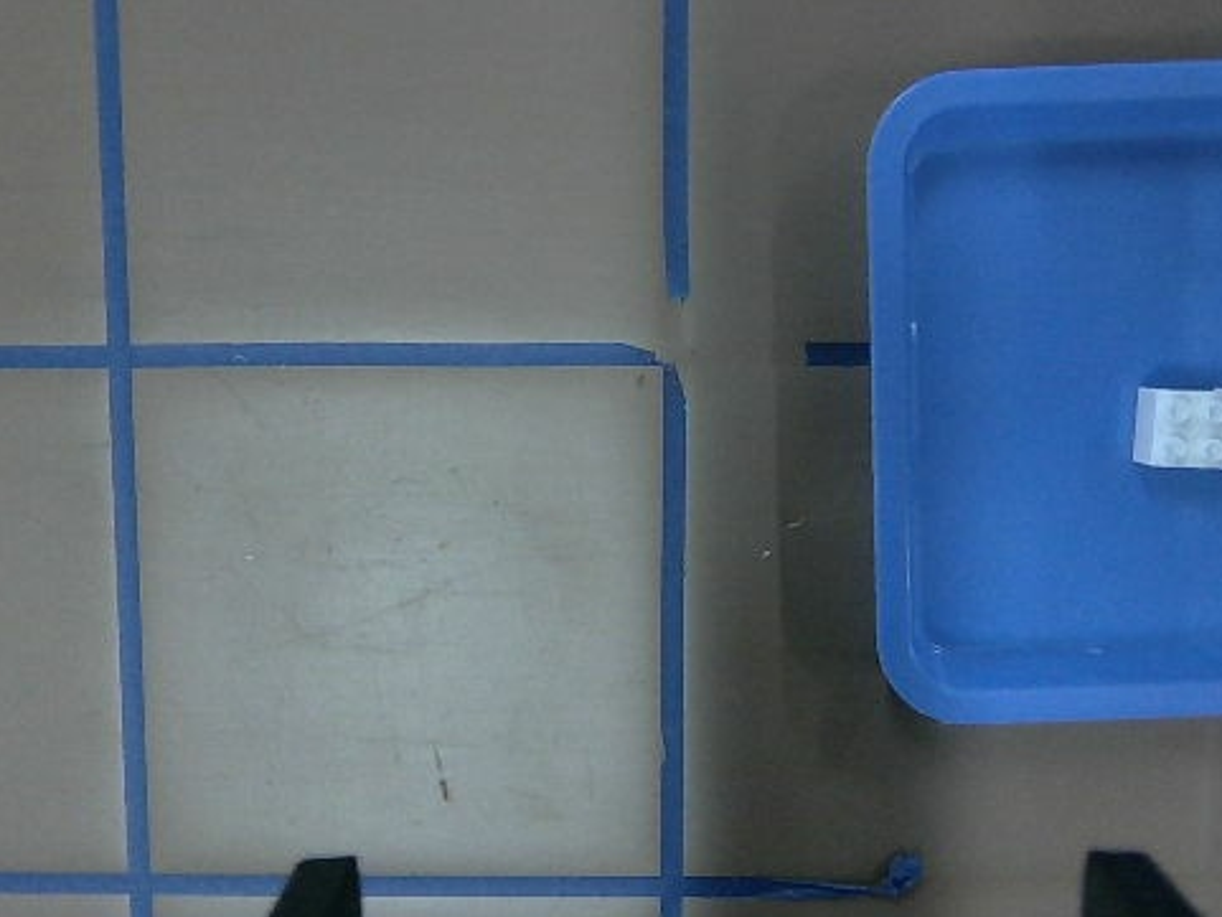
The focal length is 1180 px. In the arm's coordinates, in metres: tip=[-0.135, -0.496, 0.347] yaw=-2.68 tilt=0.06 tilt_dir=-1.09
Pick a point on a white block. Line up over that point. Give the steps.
White block: at (1192, 428)
Spot straight below the gripper: (673, 530)
Error right in the picture ≈ 0.216 m
Error up in the picture ≈ 0.041 m
Picture right, in the arm's axes = (cos(yaw), sin(yaw)) = (cos(-2.68), sin(-2.68)) = (-0.895, -0.445)
Picture up, in the arm's axes = (-sin(yaw), cos(yaw)) = (0.445, -0.895)
Move = error right × picture right + error up × picture up = 0.216 × (-0.895, -0.445) + 0.041 × (0.445, -0.895) = (-0.175, -0.133) m
New position = tip + move = (-0.135, -0.496) + (-0.175, -0.133) = (-0.310, -0.629) m
Distance to move = √((-0.175)² + (-0.133)²) = 0.220 m
Lined up already (within 0.02 m)? 0.220 ≥ 0.02, so no
